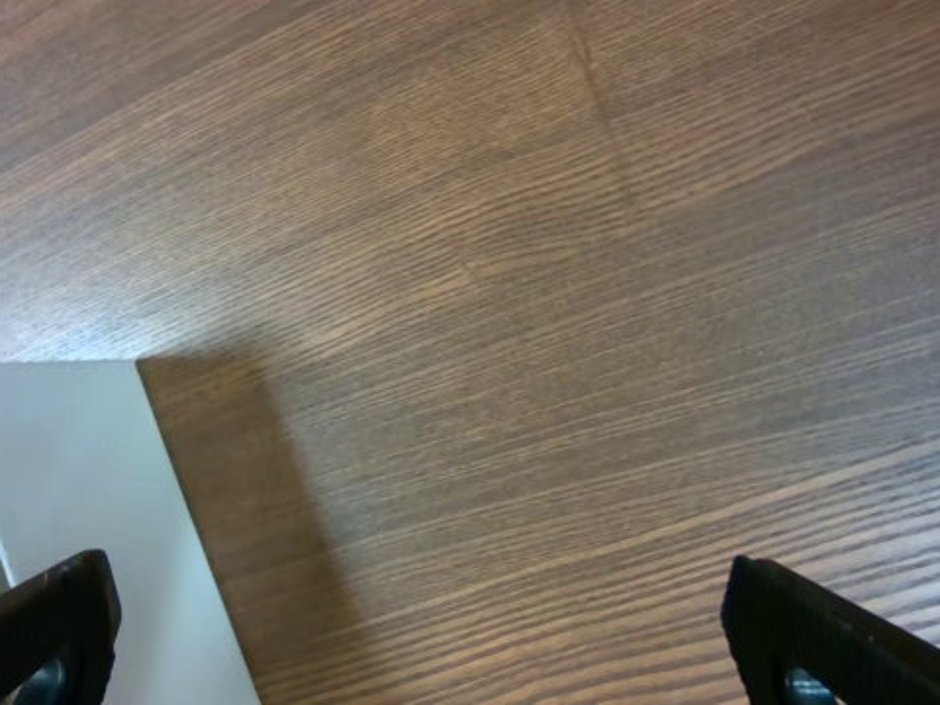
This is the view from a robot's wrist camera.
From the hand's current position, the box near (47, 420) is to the left.
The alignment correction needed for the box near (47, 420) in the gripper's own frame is 14.9 cm left and 5.3 cm down.
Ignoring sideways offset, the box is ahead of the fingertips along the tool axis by 13.6 cm.
